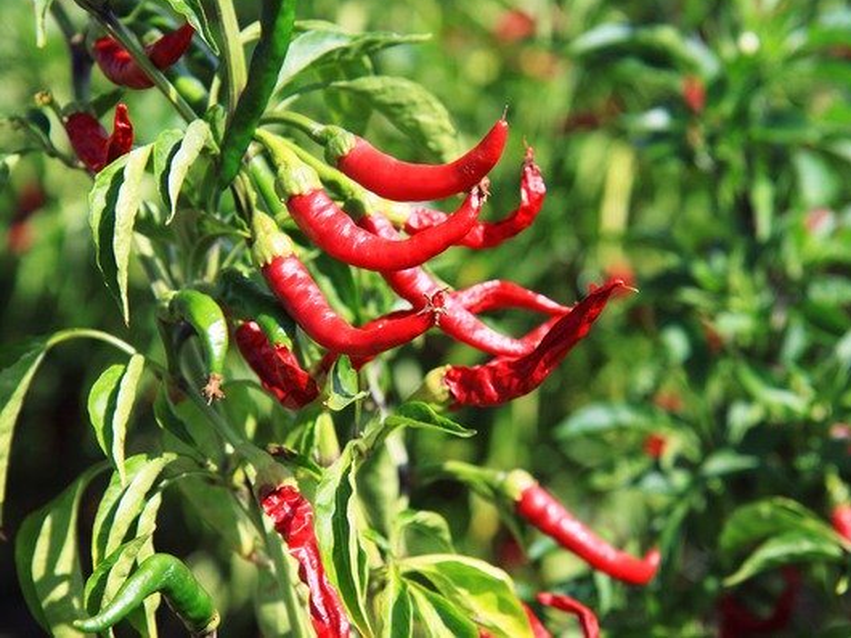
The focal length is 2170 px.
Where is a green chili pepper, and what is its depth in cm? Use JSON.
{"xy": [206, 333], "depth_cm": 69.8}
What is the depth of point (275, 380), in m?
0.730
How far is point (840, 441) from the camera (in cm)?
99.2
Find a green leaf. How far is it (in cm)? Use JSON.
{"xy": [118, 219], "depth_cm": 69.0}
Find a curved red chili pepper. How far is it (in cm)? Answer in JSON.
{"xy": [469, 304], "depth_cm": 76.7}
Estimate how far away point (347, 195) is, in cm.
74.1
